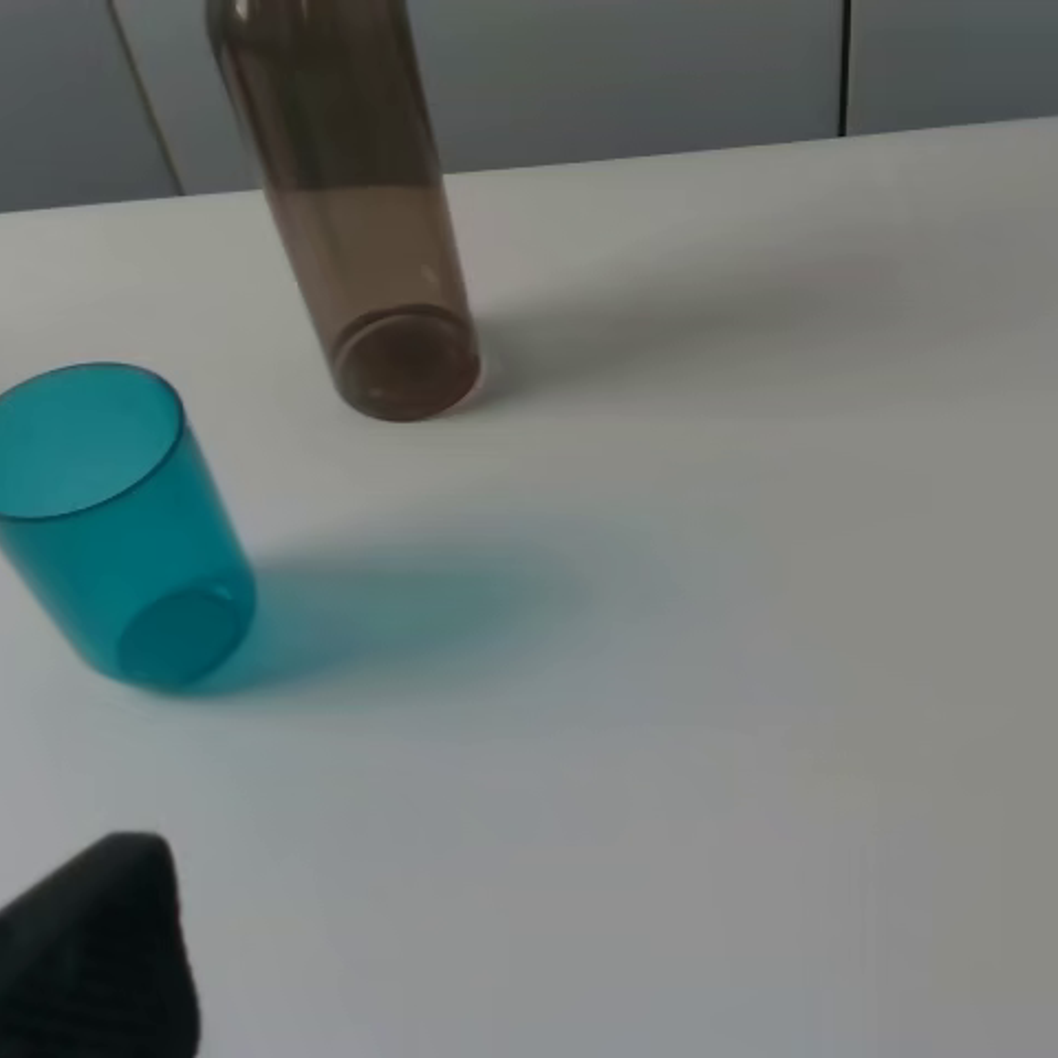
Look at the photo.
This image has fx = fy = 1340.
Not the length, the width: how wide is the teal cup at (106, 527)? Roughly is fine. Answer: 6 cm
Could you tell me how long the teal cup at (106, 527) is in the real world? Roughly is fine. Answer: 11 cm
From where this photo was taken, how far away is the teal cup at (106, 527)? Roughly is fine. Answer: 39 cm
